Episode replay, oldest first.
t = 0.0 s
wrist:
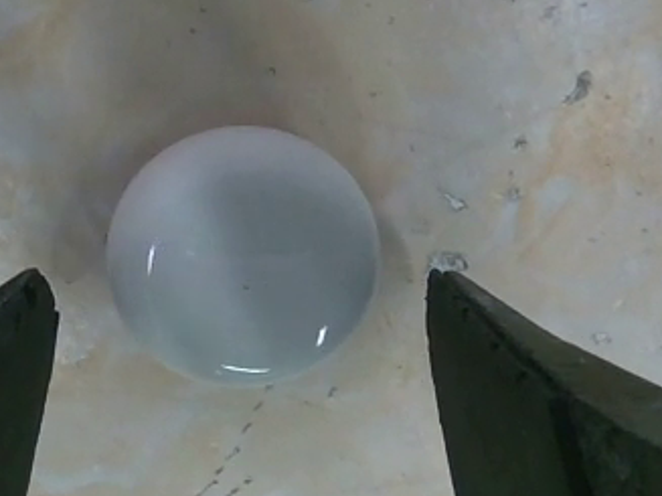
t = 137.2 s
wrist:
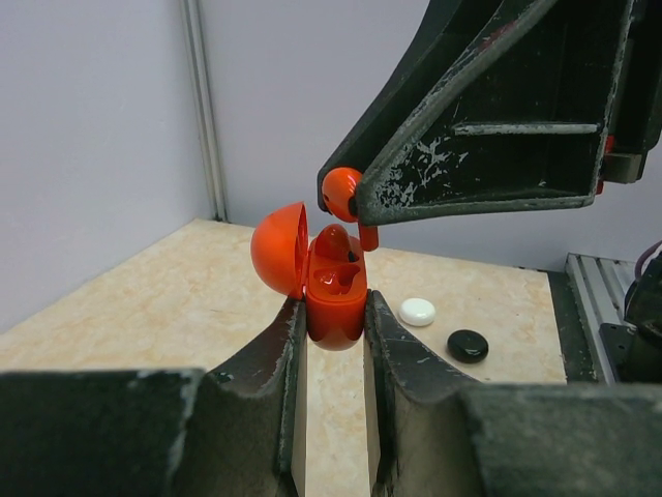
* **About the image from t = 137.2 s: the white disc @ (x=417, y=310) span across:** 4.9 cm
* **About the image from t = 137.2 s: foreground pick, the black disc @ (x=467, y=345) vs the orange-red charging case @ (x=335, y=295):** the orange-red charging case
